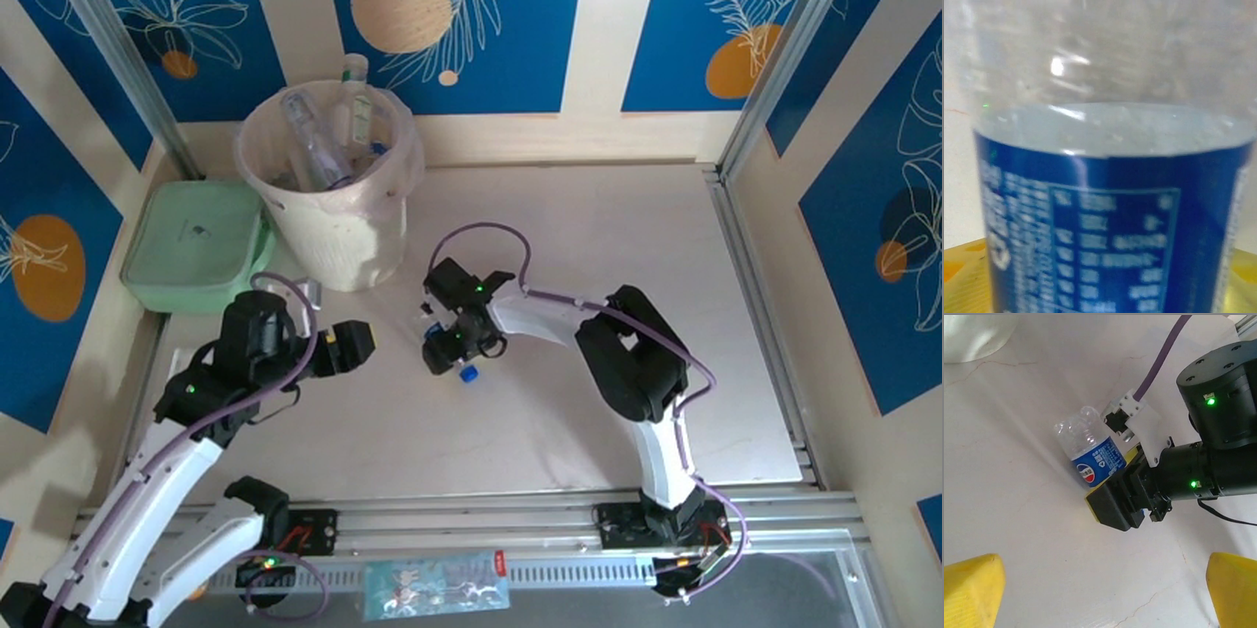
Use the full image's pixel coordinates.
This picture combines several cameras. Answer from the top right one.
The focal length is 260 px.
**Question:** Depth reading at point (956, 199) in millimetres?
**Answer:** 107 mm.

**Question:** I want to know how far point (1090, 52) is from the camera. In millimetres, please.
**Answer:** 89 mm.

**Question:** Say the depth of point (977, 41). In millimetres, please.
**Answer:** 92 mm.

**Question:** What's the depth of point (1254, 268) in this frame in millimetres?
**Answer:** 71 mm.

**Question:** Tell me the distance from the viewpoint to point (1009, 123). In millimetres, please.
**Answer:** 97 mm.

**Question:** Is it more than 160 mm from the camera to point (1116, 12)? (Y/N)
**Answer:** N.

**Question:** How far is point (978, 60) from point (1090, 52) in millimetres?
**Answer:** 42 mm.

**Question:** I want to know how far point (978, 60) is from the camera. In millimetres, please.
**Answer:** 93 mm.

